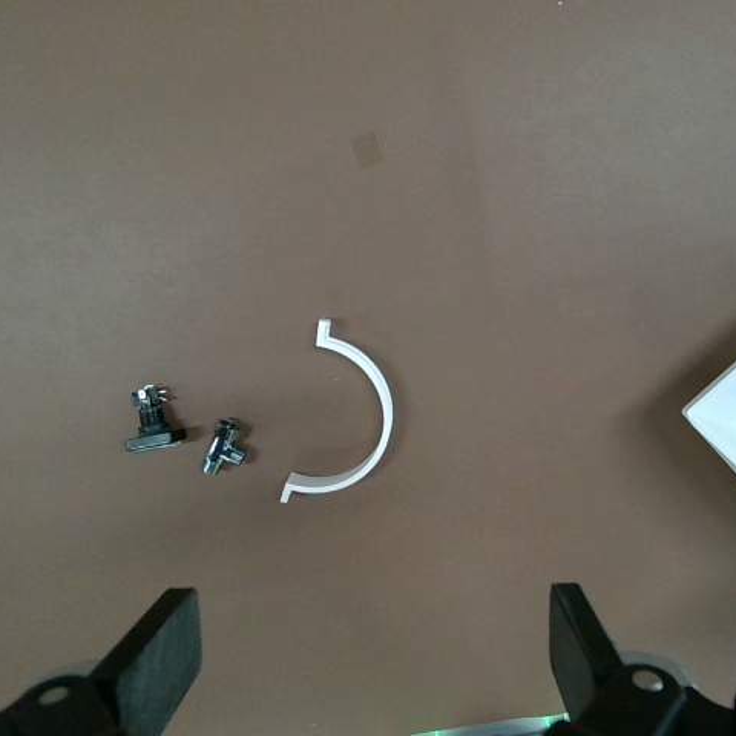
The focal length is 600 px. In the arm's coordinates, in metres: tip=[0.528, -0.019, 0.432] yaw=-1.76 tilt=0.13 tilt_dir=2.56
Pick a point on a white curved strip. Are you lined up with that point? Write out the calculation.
White curved strip: pixel (387, 414)
Where the gripper would land: (426, 347)
Gap right in the image ≈ -0.040 m
Gap up in the image ≈ -0.066 m
Image right, in the arm's axes = (cos(yaw), sin(yaw)) = (cos(-1.76), sin(-1.76)) = (-0.188, -0.982)
Image up, in the arm's axes = (-sin(yaw), cos(yaw)) = (0.982, -0.188)
Move = gap right × image right + gap up × image up = -0.040 × (-0.188, -0.982) + (-0.066) × (0.982, -0.188) = (-0.057, 0.052) m
Goal = tip + move = (0.528, -0.019) + (-0.057, 0.052) = (0.471, 0.033) m
Distance to move = √((-0.057)² + 0.052²) = 0.077 m
Lined up (within 0.02 m)? 0.077 ≥ 0.02, so no
